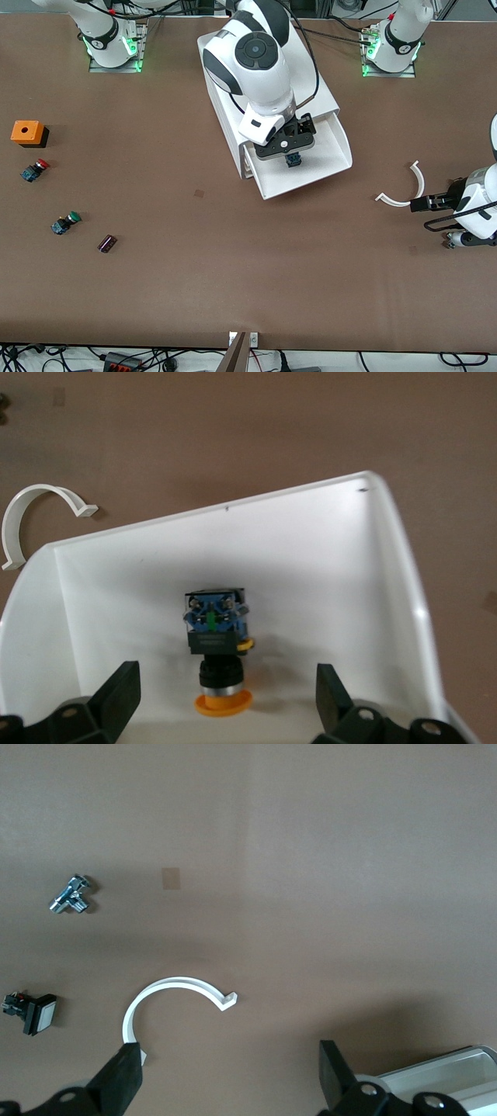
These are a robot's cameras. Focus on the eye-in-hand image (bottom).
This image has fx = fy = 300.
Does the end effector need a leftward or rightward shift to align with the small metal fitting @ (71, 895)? Left, as far as I can tell.
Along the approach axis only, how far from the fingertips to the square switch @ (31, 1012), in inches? 9.3 inches.
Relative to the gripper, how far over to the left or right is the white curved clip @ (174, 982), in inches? Approximately 4.0 inches left.
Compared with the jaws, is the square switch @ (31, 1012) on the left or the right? For the square switch @ (31, 1012), it's left.
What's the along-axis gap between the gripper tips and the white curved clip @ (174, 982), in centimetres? Around 26.7 centimetres forward.
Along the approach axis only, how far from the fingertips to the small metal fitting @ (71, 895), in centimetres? Roughly 23.9 centimetres ahead of the tips.
